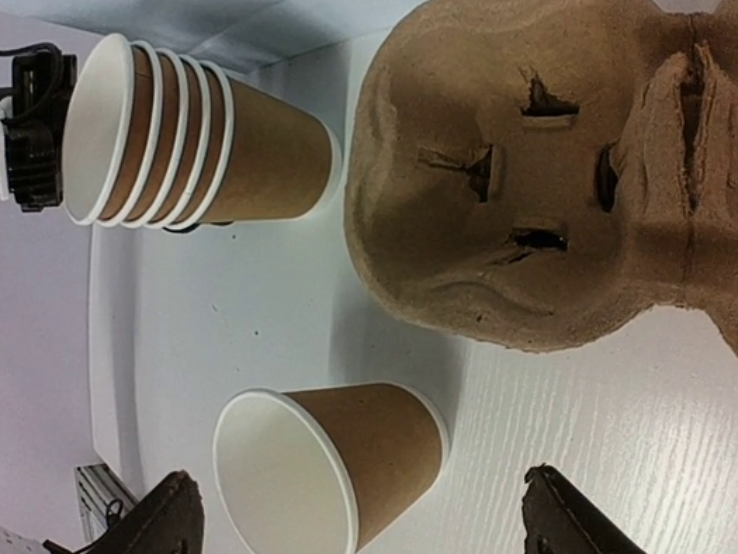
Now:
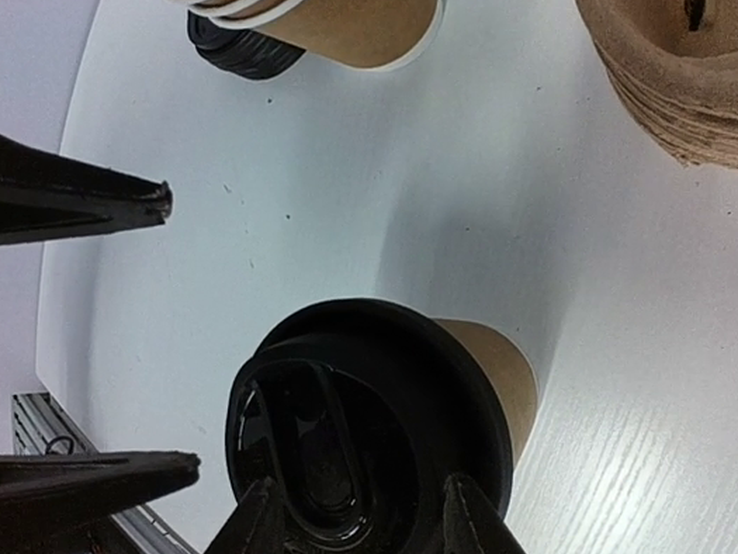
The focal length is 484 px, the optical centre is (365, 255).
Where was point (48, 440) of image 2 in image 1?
[108, 503]
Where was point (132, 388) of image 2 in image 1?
[171, 460]
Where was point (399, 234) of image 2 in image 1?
[333, 344]
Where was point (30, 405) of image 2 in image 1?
[92, 475]
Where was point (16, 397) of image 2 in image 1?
[79, 469]
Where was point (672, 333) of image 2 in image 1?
[534, 421]
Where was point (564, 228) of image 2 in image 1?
[443, 339]
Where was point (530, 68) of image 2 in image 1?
hidden
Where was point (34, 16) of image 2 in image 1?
hidden
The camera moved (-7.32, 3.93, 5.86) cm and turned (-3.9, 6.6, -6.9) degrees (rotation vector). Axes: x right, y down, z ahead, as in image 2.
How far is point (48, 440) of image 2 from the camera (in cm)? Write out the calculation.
Match in image 1: (108, 503)
Lens distortion: too large to triangulate
Estimated depth ~ 43.4 cm
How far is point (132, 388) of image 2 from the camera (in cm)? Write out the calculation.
Match in image 1: (171, 460)
Lens distortion: too large to triangulate
Estimated depth ~ 35.4 cm
